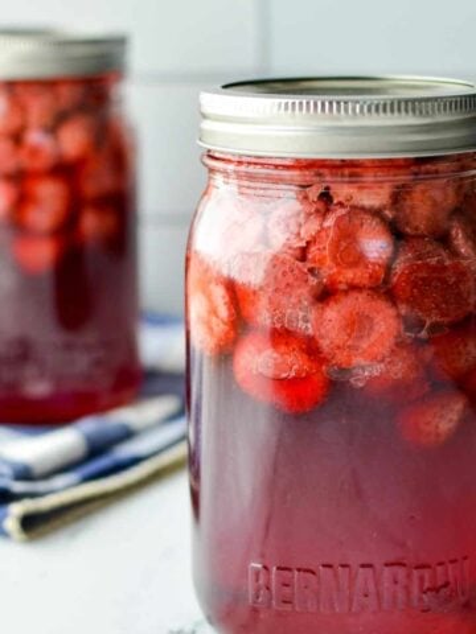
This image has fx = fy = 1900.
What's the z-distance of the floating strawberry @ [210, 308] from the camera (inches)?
roughly 19.4 in
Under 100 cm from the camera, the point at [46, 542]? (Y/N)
Y
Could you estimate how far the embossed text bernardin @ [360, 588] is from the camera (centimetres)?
roughly 49.0 cm
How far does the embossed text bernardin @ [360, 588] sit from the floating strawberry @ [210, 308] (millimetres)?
roughly 82 mm
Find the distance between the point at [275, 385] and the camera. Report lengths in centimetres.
roughly 48.4 cm
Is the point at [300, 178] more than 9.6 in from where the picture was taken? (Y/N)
Y
